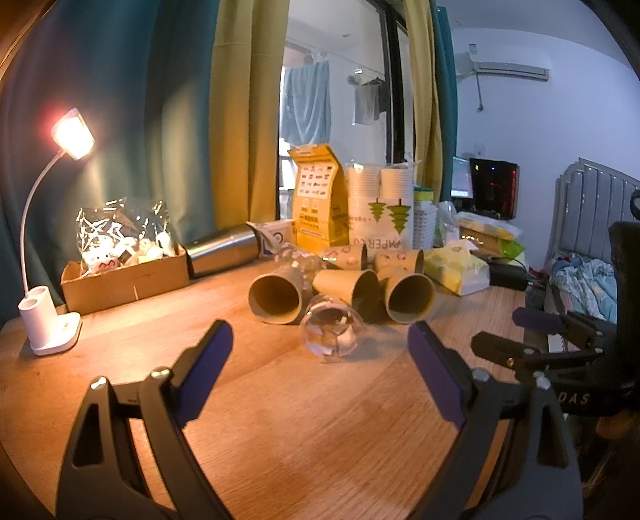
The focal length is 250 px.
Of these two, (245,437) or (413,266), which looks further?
(413,266)

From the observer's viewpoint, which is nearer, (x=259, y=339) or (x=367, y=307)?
(x=259, y=339)

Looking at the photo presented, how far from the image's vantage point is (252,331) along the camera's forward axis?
30.3cm

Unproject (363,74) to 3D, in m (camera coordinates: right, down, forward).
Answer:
(0.408, -1.671, 1.704)

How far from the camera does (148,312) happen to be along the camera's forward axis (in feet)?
1.037

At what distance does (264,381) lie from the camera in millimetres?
220

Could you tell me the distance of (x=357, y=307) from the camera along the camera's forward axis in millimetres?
349

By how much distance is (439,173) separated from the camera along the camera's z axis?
3.728 feet

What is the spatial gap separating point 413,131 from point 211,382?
143.2cm

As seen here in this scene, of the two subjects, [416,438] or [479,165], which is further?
[479,165]

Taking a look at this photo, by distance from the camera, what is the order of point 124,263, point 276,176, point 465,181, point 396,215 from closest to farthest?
point 124,263, point 396,215, point 276,176, point 465,181

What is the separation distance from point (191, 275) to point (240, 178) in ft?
0.767

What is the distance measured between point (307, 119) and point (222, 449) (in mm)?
1766

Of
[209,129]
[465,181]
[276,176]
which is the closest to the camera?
[209,129]

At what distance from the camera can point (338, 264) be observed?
0.440 m

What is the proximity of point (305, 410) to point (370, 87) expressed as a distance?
2354 millimetres

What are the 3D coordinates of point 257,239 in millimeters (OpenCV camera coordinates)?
(-134, -48, 534)

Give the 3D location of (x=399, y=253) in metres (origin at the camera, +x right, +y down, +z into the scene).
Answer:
(0.143, -0.012, 0.417)

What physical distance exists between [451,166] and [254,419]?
1367mm

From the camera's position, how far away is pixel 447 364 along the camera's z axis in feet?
0.245

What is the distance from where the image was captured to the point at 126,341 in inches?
9.50

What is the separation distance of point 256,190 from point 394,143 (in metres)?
0.967

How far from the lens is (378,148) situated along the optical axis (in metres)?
1.880
